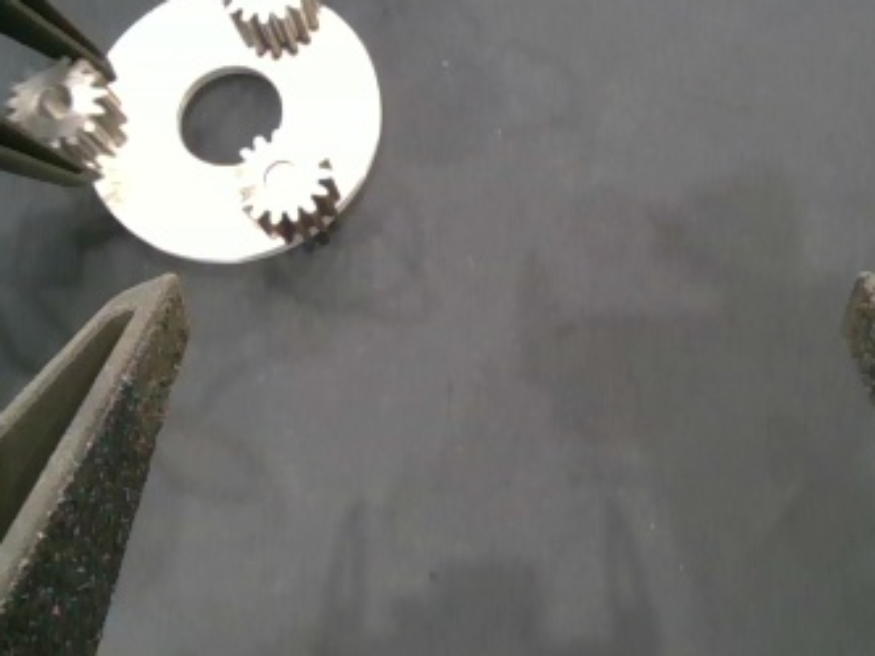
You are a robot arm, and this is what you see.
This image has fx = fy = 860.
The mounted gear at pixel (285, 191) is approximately 4.0 cm in width.
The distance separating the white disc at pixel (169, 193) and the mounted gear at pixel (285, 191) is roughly 6.7 cm.
